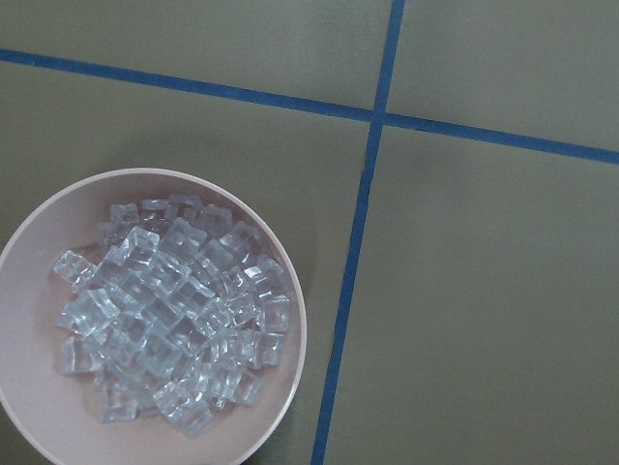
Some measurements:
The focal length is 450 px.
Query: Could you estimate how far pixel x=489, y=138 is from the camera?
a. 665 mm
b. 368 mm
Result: b.
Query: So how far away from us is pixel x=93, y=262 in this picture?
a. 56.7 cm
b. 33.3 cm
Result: b.
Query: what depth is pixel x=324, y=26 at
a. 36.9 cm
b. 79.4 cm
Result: a.
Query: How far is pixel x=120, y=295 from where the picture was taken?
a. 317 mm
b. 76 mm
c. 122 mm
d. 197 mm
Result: a.
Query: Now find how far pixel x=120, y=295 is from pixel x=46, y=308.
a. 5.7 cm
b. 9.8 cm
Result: a.
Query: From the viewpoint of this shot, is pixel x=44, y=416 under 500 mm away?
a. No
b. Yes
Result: b.
